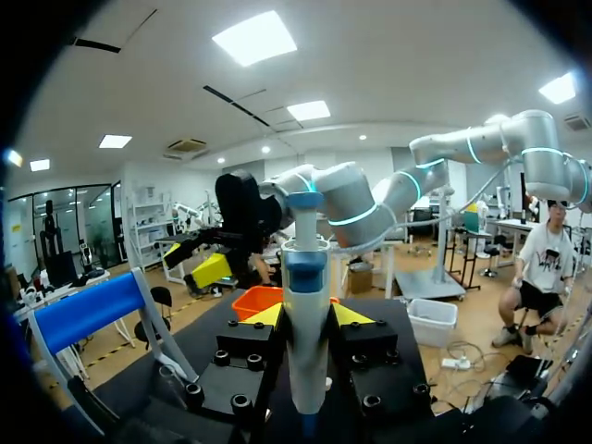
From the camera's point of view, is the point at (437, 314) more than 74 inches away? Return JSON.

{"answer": false}

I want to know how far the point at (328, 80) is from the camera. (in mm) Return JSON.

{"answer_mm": 1901}

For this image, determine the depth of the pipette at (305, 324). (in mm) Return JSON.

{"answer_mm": 97}

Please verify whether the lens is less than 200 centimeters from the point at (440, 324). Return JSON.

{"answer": true}

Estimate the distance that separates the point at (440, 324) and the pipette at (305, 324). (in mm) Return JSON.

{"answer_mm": 1464}

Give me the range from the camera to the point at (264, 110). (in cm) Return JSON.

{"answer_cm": 261.2}

